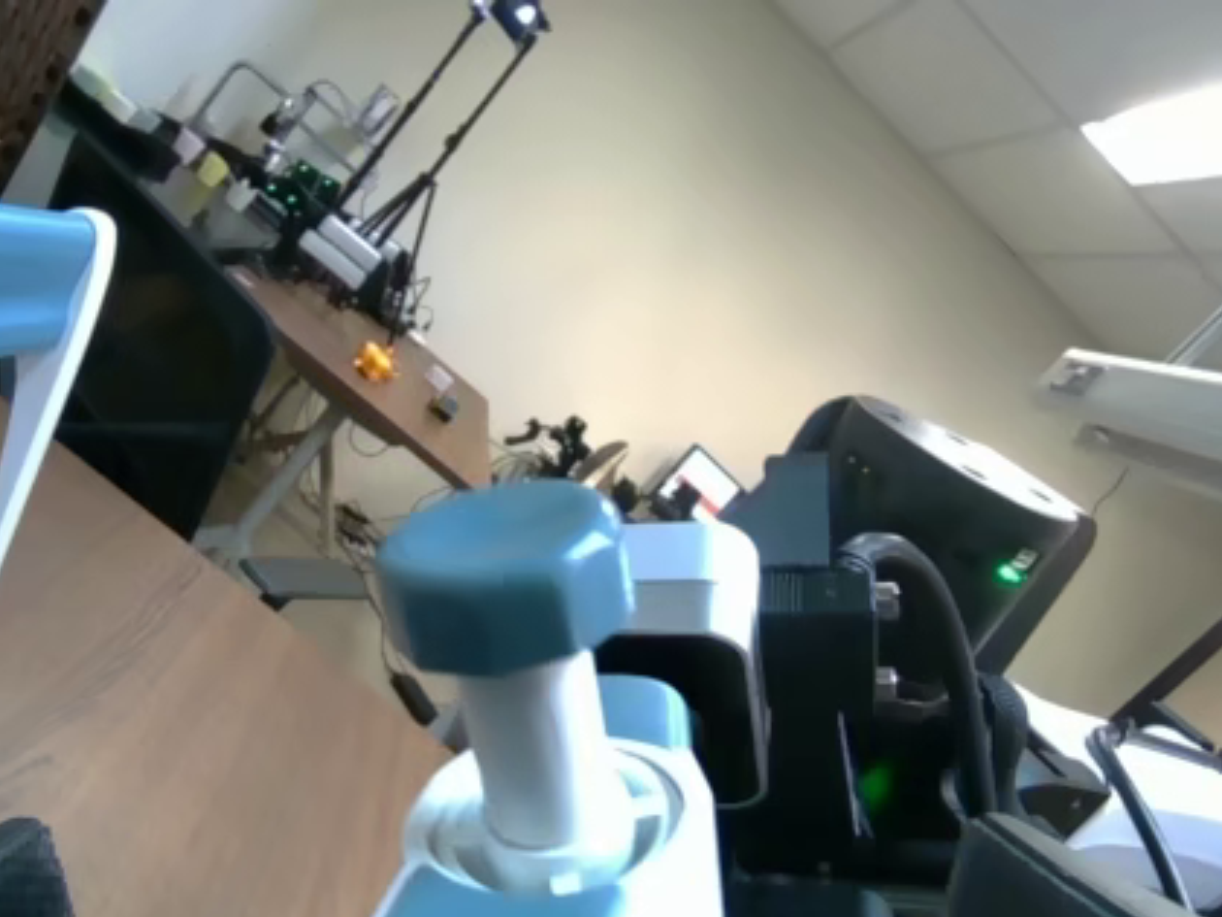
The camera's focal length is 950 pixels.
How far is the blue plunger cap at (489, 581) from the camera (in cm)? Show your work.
True span: about 1.8 cm
Endpoints: (388, 608), (622, 547)
Span in pixels = sqrt((622 - 388)^2 + (608 - 547)^2) = 242 px
Depth = focal length * true span / span in pixels = 950 * 1.8 / 242 = 7.1 cm
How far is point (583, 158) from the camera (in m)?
3.363
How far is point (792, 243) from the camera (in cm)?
358.4
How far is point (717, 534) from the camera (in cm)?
14.2
